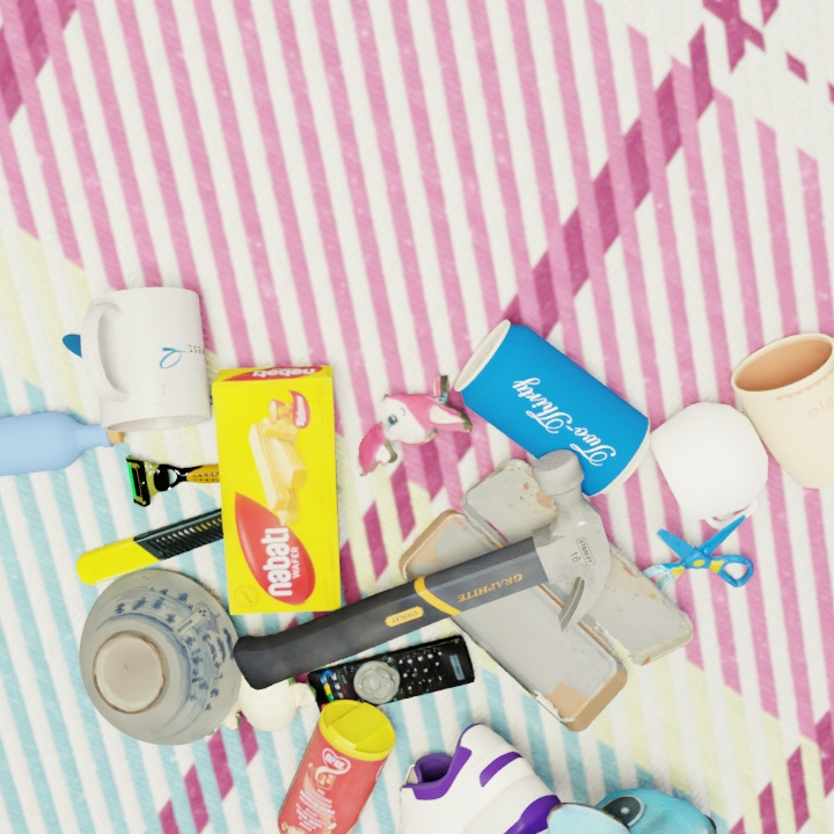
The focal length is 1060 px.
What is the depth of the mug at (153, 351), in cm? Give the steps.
Edge pixels: (145, 287), (145, 430)
Physical size ≈ 10.8 cm
Size in the image = 430 - 287 = 143 px
Depth = focal length × physical size / size in the image = 1060 × 10.8 / 143 = 80.1 cm
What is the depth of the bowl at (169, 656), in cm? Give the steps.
Edge pixels: (159, 568), (159, 744)
Physical size ≈ 14.5 cm
Size in the image = 744 - 568 = 176 px
Depth = focal length × physical size / size in the image = 1060 × 14.5 / 176 = 87.3 cm
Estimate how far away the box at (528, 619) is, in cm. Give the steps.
Edge pixels: (443, 512), (625, 685)
Physical size ≈ 20.8 cm
Size in the image = √((625 - 443)² + (685 - 512)²) = 251 px
Depth = focal length × physical size / size in the image = 1060 × 20.8 / 251 = 87.8 cm
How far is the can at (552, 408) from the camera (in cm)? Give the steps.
Edge pixels: (475, 349), (633, 468)
Physical size ≈ 15.6 cm
Size in the image = √((633 - 475)² + (468 - 349)²) = 198 px
Depth = focal length × physical size / size in the image = 1060 × 15.6 / 198 = 83.5 cm
